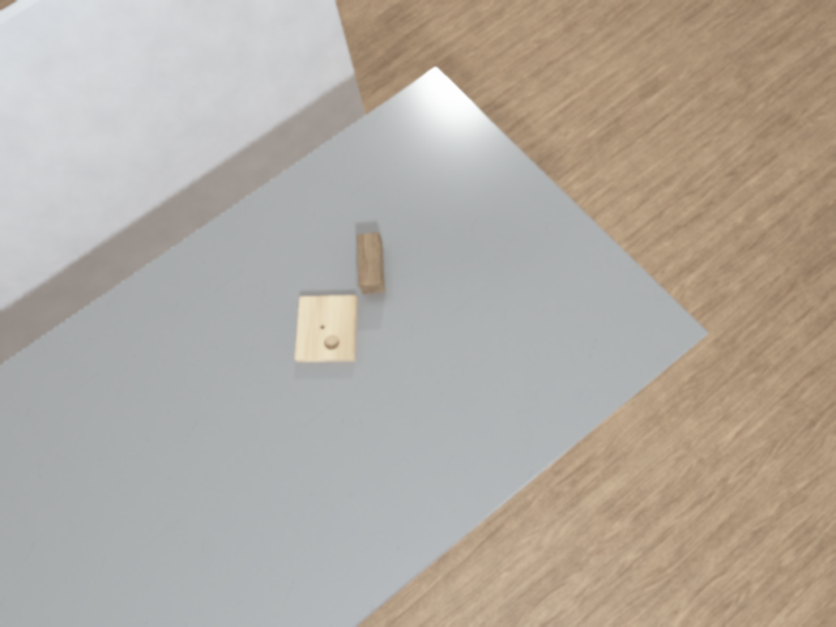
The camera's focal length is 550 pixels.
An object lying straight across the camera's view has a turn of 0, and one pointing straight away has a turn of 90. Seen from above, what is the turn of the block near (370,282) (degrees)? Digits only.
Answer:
86
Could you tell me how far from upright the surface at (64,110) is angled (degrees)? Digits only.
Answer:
0
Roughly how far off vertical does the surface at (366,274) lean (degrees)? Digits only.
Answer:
90
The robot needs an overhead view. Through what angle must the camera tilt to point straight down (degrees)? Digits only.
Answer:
20
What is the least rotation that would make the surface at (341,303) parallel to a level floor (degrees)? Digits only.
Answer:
0
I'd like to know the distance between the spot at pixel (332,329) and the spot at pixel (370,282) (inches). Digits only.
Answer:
2.8
